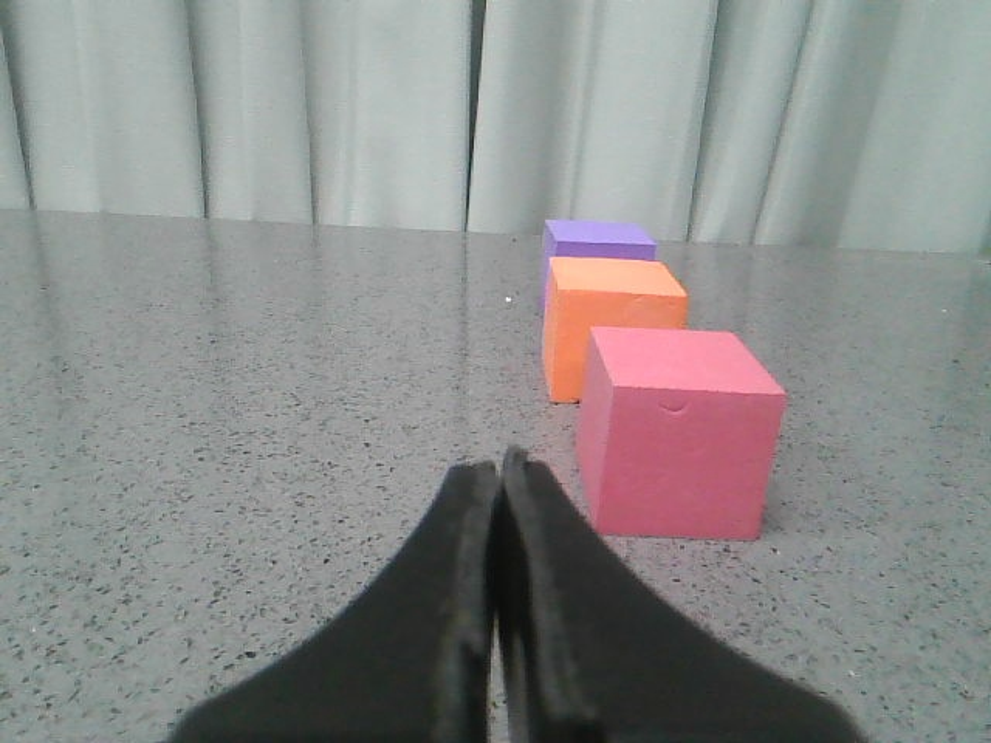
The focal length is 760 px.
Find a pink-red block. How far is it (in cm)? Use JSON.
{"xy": [678, 418], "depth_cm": 26.1}
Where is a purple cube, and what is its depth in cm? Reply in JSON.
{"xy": [573, 239], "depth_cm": 45.6}
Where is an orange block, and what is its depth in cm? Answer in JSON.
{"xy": [593, 293], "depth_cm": 36.1}
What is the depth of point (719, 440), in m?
0.264
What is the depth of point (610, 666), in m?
0.066
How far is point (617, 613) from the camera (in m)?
0.075
